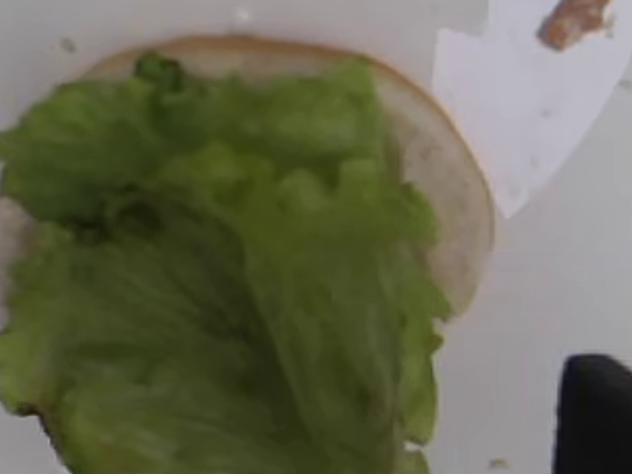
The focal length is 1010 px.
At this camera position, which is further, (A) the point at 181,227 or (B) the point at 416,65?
(B) the point at 416,65

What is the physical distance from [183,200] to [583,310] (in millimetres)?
94

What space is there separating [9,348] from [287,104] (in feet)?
0.215

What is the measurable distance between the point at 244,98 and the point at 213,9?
0.028m

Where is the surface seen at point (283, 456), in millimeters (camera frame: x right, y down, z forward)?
(-5, 35, 166)

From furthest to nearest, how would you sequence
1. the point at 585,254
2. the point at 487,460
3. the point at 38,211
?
the point at 487,460
the point at 585,254
the point at 38,211

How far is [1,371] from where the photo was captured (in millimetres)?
170

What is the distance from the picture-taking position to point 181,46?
6.66 inches

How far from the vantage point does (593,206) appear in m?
0.194

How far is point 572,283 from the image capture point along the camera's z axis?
7.91 inches

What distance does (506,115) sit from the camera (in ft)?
0.603

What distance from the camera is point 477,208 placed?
0.592 ft

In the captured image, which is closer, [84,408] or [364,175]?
[364,175]

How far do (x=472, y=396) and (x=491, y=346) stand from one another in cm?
1.2

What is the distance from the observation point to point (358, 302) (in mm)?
142

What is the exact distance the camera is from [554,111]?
184 mm

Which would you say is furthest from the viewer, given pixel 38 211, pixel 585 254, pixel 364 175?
pixel 585 254

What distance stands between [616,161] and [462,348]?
47 mm

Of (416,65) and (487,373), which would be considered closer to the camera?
(416,65)

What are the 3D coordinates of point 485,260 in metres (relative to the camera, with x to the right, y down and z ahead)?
(0.030, 0.004, 0.186)

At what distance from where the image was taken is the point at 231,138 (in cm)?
14.7

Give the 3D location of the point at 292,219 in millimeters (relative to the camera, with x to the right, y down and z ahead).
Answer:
(-3, -2, 138)

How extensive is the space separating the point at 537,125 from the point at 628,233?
2.9 cm
